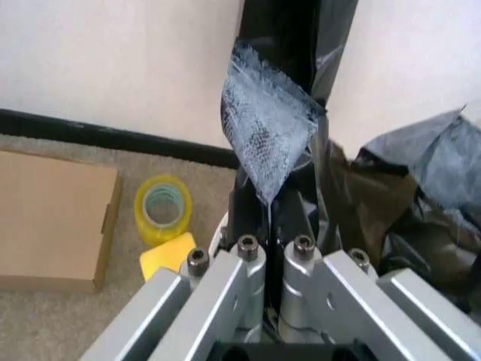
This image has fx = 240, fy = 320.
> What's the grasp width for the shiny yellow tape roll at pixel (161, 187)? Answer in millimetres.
119 mm
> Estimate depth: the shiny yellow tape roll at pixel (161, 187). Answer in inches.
21.3 in
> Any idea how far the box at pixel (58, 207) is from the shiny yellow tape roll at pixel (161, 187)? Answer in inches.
7.4 in
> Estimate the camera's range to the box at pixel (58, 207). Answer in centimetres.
44.3 cm
